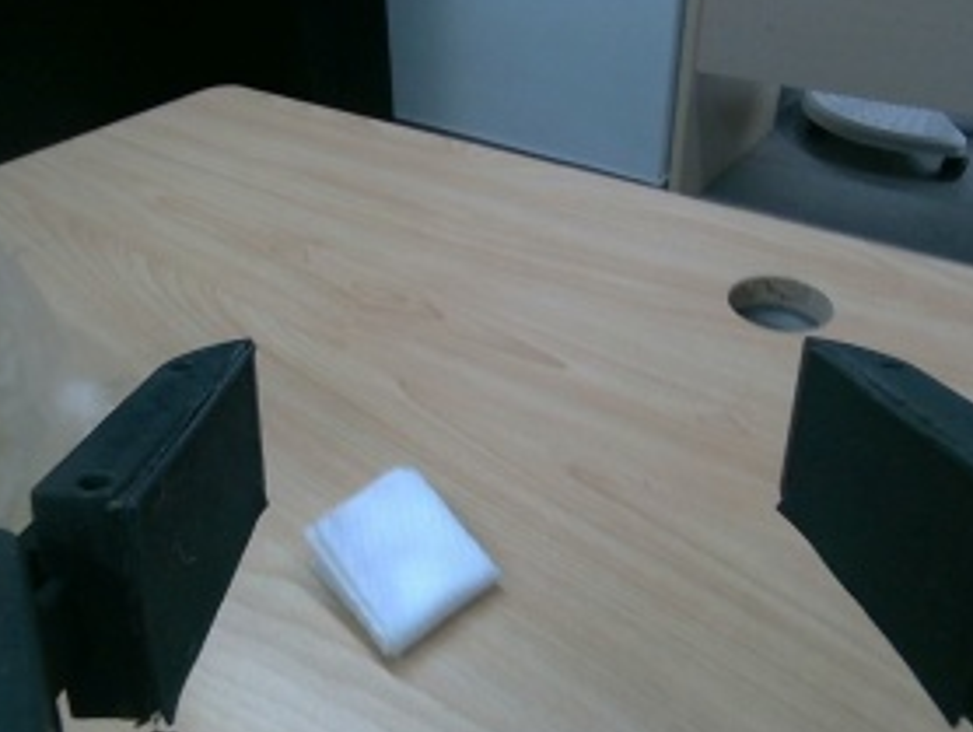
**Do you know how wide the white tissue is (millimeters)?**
45 mm

